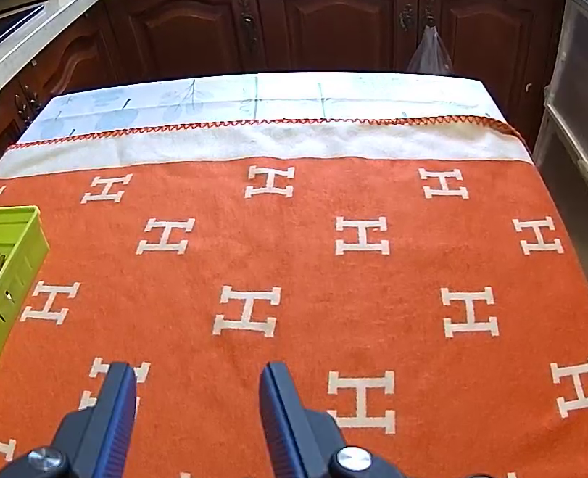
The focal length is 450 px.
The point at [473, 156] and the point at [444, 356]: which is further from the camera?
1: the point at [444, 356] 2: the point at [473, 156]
2
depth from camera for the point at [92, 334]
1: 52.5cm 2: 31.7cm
2
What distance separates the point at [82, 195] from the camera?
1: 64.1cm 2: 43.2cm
2
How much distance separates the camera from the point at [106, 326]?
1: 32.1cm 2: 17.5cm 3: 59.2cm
1
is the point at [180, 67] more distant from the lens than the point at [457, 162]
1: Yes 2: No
1
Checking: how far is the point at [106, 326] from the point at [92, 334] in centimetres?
1.3cm
